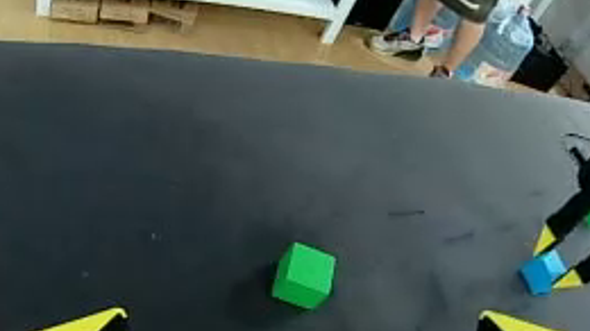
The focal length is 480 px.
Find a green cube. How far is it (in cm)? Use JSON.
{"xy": [307, 270], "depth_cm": 29.7}
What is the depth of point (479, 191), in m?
0.470
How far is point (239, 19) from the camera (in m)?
1.774
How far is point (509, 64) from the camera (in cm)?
196.6
